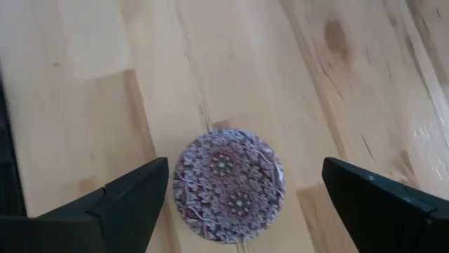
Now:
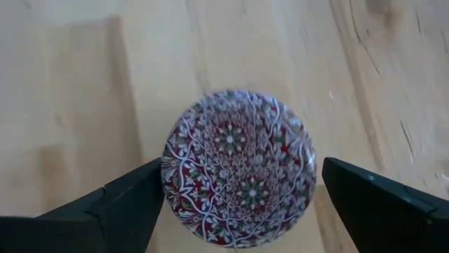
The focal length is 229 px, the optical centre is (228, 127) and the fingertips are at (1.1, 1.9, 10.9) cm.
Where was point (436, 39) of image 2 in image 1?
[382, 68]
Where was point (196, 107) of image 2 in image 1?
[196, 142]
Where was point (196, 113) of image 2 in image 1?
[196, 147]
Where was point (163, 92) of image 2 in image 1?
[173, 125]
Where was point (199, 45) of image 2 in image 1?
[199, 84]
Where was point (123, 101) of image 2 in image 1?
[142, 136]
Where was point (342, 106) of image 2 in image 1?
[314, 124]
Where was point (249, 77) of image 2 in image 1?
[241, 107]
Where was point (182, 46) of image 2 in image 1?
[185, 86]
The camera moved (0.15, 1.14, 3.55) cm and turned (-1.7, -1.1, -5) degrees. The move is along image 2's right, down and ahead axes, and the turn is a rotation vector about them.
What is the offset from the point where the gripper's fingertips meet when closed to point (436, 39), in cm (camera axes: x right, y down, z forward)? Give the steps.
Same point in image 1: (382, 68)
Lens distortion: small
Without the rotation = (382, 68) rotated by (1.7, 1.1, 5) degrees = (395, 74)
Shift in x = 395 - 436 = -41 px
Pixels from centre = 395 - 228 = 167 px
Depth = (focal length · move right - pixels from centre · move ahead) / shift = (229 · 0.15 - 167 · 3.55) / (-41) = (34.35 - 592.85) / (-41) = -558.5 / (-41) = 13.6 cm
Right of the camera = (x - centre x) · depth / focal length = (436 - 228) · 13.6 / 229 = 12.4 cm
Down from the camera = (y - centre y) · depth / focal length = (39 - 127) · 13.6 / 229 = -5.2 cm
From the fingertips = (right, down, depth) - fingertips = (12.4, -5.2, 13.6) - (1.1, 1.9, 10.9) = (11.3, -7.1, 2.7) cm
Is that point where the fingertips would close? no
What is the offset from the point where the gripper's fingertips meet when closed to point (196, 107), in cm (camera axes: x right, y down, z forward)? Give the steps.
Same point in image 1: (196, 142)
Lens distortion: small
Without the rotation = (196, 142) rotated by (1.7, 1.1, 5) degrees = (200, 133)
Shift in y = 133 - 107 = 26 px
Pixels from centre = 133 - 127 = 6 px
Depth = (focal length · move down - pixels from centre · move ahead) / shift = (229 · 1.14 - 6 · 3.55) / 26 = (261.06 - 21.3) / 26 = 239.76 / 26 = 9.2 cm
Right of the camera = (x - centre x) · depth / focal length = (196 - 228) · 9.2 / 229 = -1.3 cm
Down from the camera = (y - centre y) · depth / focal length = (107 - 127) · 9.2 / 229 = -0.8 cm
From the fingertips = (right, down, depth) - fingertips = (-1.3, -0.8, 9.2) - (1.1, 1.9, 10.9) = (-2.4, -2.7, -1.7) cm
Is that point where the fingertips would close? no
